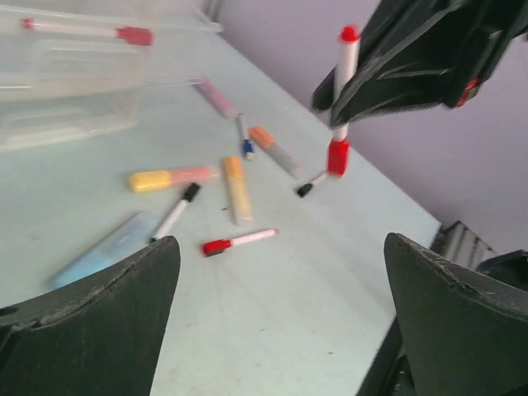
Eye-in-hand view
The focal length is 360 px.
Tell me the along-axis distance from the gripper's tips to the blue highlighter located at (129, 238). 11.1 centimetres
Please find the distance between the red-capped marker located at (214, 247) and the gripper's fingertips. 25.5 centimetres
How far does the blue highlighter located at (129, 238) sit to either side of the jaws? left 15.2 centimetres
